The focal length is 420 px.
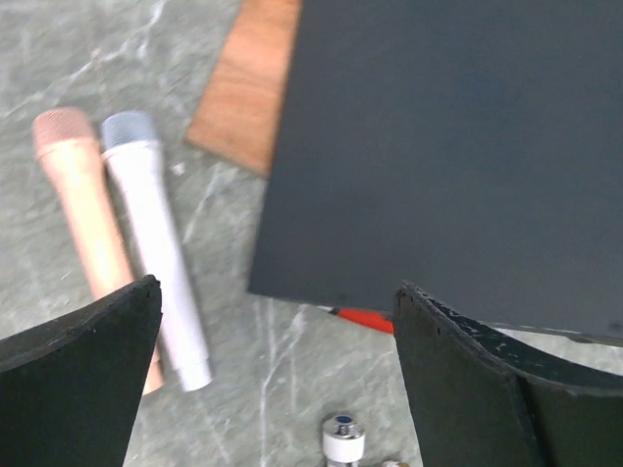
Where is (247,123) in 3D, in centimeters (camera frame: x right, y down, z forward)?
(-6.1, -10.5, 40.3)

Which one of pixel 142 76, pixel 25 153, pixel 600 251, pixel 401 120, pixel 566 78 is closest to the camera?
pixel 600 251

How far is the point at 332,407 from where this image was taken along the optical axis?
407 millimetres

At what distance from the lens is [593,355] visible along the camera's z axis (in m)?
0.54

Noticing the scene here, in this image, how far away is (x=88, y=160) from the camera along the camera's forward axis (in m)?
0.32

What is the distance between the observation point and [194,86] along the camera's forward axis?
0.40 metres

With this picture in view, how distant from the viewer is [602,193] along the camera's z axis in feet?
0.70

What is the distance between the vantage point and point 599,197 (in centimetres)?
21.4

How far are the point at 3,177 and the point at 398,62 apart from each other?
327mm

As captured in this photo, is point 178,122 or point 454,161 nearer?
point 454,161

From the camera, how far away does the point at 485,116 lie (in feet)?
0.87

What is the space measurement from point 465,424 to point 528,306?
0.508 ft

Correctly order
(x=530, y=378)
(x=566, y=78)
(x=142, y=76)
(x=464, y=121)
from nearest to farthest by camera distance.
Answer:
(x=530, y=378), (x=566, y=78), (x=464, y=121), (x=142, y=76)

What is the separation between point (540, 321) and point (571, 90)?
5.00 inches

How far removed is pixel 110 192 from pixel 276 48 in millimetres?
215

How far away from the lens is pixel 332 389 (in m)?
0.41

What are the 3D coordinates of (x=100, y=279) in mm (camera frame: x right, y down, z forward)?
(-164, 35, 321)

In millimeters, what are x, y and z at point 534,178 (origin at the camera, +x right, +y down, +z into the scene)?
(122, -30, 237)

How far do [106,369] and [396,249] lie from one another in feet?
0.68

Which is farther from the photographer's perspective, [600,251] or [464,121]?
[464,121]

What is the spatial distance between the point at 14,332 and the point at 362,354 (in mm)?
307

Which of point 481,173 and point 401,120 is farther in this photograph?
point 401,120

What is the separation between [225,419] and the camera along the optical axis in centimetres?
36.8
